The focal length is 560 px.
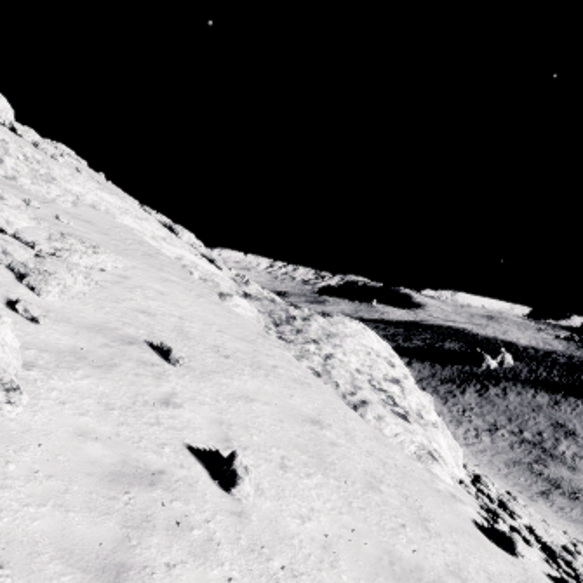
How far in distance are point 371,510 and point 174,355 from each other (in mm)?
4408

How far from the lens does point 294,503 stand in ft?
26.6

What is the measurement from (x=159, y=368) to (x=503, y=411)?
64.7 m

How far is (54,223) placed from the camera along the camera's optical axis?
596 inches

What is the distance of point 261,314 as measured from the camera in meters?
19.5

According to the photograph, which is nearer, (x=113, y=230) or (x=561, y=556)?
(x=561, y=556)

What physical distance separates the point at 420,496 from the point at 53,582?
9.18 metres

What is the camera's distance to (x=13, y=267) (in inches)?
401

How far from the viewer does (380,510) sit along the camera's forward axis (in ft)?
31.6

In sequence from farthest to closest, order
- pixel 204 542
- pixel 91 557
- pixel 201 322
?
1. pixel 201 322
2. pixel 204 542
3. pixel 91 557

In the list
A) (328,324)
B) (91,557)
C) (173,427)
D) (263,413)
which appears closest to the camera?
(91,557)

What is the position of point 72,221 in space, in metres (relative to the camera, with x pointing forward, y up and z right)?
(15.92, 2.04, -6.54)

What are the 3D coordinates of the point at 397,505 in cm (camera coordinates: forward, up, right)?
(1047, -396, 190)

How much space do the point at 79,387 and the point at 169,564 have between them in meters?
3.18

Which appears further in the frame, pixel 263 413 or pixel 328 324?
pixel 328 324

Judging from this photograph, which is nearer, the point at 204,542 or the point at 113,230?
the point at 204,542

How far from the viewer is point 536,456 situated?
56.0 metres

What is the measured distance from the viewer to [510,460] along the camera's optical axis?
53.4 m

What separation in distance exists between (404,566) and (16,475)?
18.7 feet

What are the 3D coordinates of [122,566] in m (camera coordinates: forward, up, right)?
(4.99, -2.56, -1.58)

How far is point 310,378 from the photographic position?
16.0m

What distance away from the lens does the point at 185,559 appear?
5596mm

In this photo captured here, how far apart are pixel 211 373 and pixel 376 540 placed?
4484 mm
